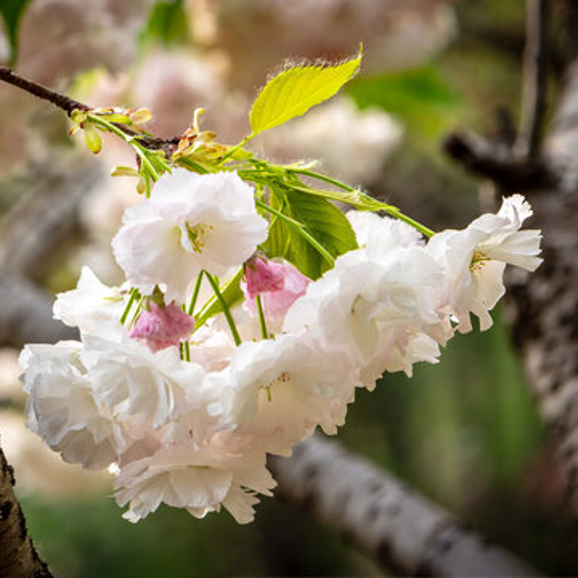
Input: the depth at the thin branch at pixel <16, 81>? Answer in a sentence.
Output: The depth is 391 mm.
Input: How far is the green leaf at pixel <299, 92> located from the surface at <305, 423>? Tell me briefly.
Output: Around 107 mm, point to point.
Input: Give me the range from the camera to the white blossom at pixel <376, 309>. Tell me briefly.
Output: Close to 353 mm.
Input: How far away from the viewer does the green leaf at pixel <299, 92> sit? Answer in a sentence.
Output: The depth is 393 mm.
